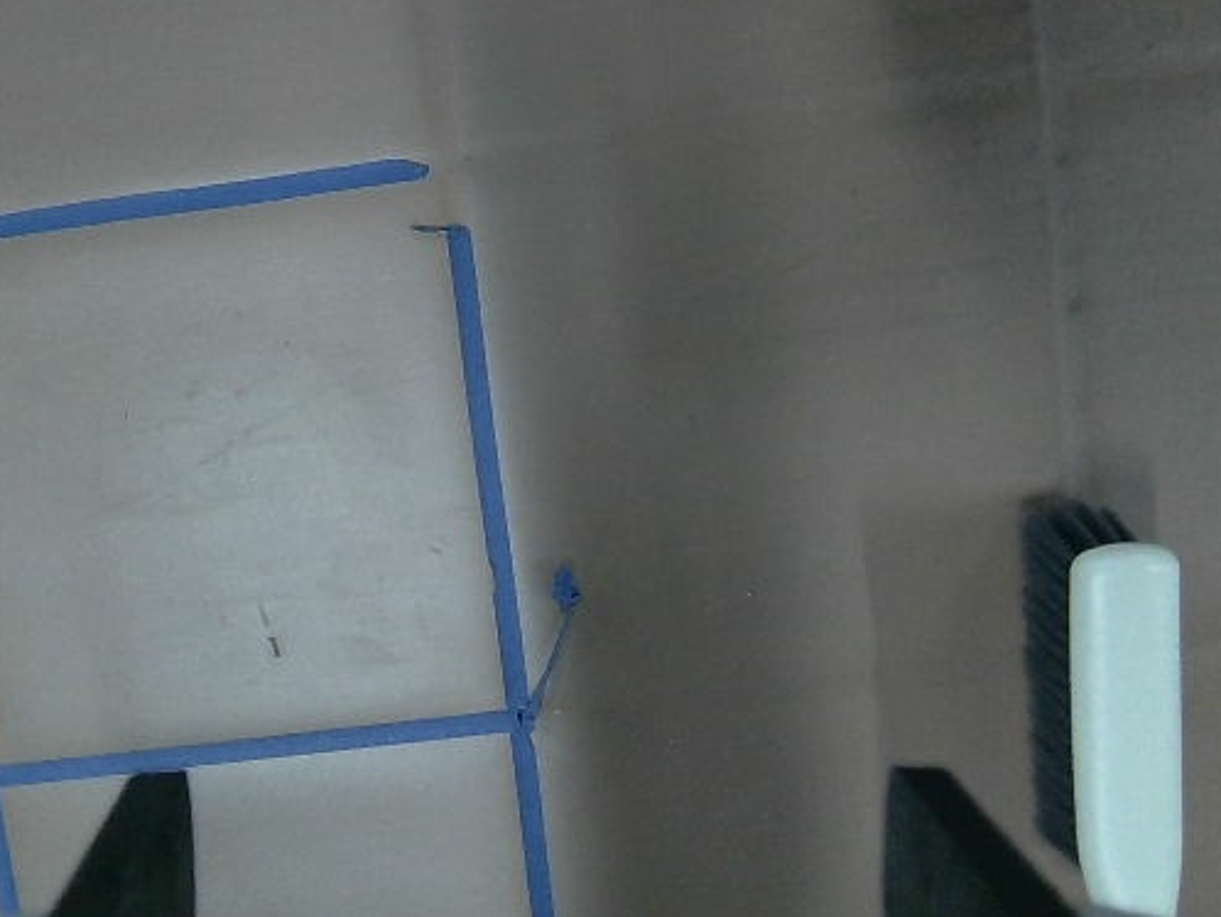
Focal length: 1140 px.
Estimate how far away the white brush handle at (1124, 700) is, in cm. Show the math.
Physical size ≈ 14.2 cm
Edge pixels: (1122, 545), (1129, 910)
Size in pixels = √((1129 − 1122)² + (910 − 545)²) = 365 px
Distance = focal length × physical size / size in pixels = 1140 × 14.2 / 365 = 44.4 cm
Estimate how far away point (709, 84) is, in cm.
46.0
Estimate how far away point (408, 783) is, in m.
0.50
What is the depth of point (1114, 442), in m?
0.47
